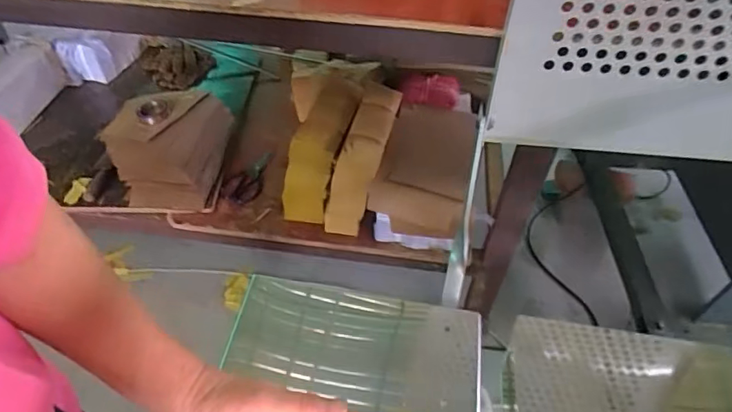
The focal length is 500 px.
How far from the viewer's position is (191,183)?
1088mm

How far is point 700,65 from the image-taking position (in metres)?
0.550

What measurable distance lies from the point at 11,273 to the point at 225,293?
1.073 metres

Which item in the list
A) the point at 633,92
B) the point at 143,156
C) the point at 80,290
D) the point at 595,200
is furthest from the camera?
the point at 595,200

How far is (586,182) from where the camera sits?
1534 millimetres

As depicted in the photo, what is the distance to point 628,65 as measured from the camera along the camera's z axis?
1.837 ft

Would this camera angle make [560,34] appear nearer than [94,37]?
Yes

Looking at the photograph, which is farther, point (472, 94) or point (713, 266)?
point (713, 266)

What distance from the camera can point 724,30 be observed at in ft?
1.711

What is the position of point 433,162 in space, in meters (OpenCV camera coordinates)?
(0.134, -0.086, 1.008)

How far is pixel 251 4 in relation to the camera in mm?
718

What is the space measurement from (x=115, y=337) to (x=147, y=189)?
0.814 meters

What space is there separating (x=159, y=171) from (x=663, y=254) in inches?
61.09

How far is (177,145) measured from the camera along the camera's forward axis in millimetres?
1121

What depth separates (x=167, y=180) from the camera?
1.076m

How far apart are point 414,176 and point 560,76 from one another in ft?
1.395

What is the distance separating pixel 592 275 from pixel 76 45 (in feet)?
5.510

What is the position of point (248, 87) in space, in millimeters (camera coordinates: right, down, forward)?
(-339, -340, 1431)

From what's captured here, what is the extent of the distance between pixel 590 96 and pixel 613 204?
1079mm

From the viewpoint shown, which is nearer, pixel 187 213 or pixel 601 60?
pixel 601 60

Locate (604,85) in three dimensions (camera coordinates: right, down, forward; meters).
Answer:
(0.267, -0.136, 0.576)

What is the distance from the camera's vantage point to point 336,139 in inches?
39.45

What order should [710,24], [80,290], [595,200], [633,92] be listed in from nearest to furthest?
[80,290] < [710,24] < [633,92] < [595,200]
